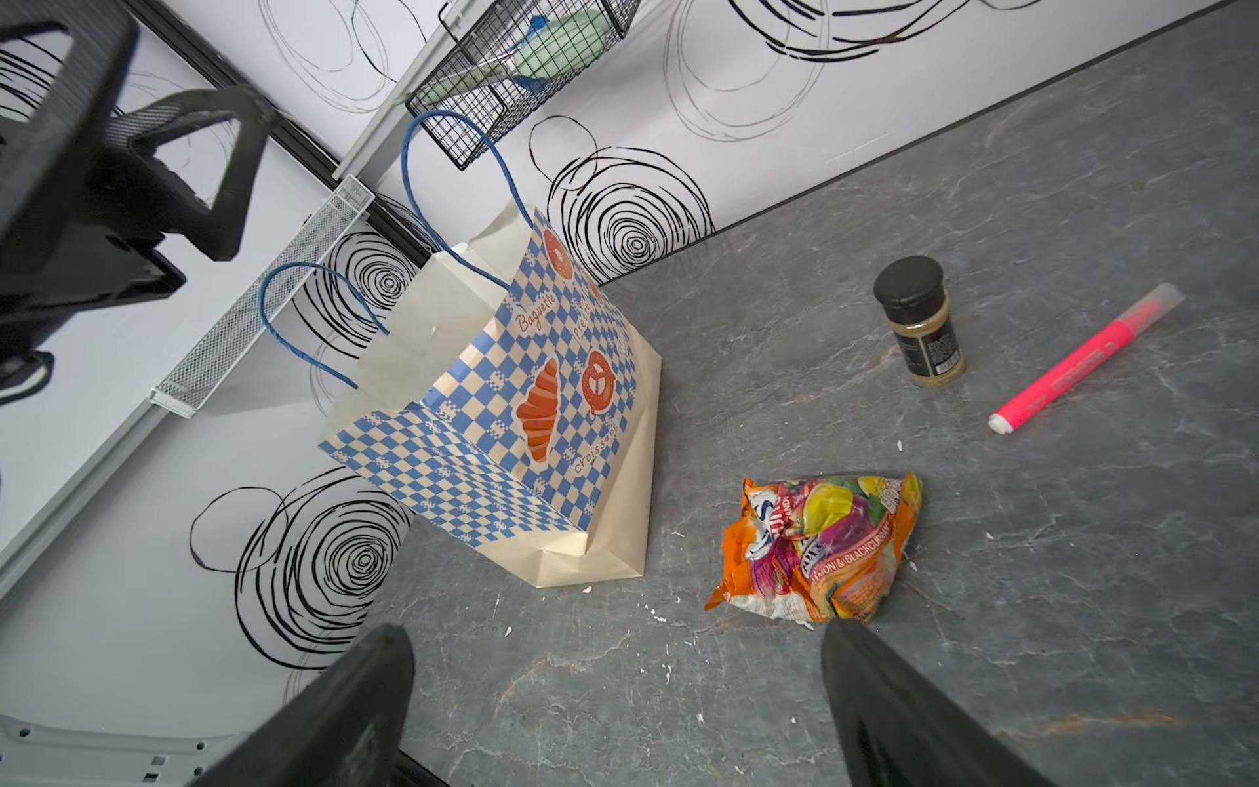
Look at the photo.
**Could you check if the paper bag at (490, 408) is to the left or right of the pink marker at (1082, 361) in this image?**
left

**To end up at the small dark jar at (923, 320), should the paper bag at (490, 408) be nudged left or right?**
right

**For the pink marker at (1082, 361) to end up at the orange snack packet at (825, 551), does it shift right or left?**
left

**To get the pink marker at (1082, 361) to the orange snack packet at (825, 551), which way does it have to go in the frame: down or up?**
down

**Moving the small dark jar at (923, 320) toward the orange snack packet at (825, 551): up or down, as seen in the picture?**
down

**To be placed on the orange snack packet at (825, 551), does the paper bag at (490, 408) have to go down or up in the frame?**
down

